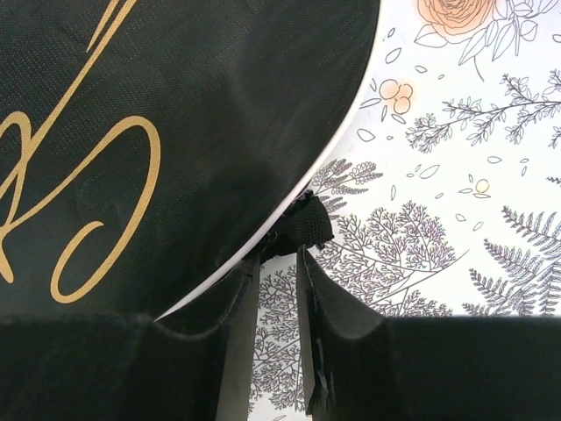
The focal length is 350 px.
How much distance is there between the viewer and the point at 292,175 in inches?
5.68

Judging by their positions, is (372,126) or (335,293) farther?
(372,126)

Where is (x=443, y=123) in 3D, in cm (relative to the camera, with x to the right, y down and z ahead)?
(7.8, -4.4, 16.4)

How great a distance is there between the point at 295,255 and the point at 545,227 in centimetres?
14.3

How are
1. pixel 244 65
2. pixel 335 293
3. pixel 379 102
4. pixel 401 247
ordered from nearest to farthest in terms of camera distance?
pixel 335 293 → pixel 244 65 → pixel 379 102 → pixel 401 247

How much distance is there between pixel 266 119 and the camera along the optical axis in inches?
5.49

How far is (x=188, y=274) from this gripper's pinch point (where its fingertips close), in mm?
38

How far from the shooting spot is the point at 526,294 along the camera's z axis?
7.86 inches

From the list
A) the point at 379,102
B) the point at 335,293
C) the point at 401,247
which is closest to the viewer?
the point at 335,293

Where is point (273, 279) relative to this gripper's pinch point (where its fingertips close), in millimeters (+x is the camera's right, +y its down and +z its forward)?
(-2, 13, 20)

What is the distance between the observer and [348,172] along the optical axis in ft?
0.53

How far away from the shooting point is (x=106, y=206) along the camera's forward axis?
137 mm

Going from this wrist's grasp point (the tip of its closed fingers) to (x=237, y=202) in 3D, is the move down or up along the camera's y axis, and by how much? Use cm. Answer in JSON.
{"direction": "up", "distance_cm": 2.4}

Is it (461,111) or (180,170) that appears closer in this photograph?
(180,170)

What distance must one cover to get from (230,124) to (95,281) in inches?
3.28

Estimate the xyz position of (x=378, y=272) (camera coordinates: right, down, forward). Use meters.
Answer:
(0.051, 0.030, 0.179)

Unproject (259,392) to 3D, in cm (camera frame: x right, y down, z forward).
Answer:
(-1.2, 9.6, 18.4)

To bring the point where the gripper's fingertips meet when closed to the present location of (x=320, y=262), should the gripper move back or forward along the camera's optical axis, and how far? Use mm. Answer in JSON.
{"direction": "forward", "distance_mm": 22}

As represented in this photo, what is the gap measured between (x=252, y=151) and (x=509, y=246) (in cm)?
15.3

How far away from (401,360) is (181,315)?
5.9cm

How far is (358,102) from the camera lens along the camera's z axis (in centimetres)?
14.6

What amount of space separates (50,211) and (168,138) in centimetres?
5.5

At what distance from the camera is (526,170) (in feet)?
0.59

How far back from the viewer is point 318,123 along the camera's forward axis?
14.2 centimetres

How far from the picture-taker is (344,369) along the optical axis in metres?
0.05

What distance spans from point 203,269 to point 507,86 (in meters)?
0.17

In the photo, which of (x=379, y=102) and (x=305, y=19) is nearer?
(x=305, y=19)
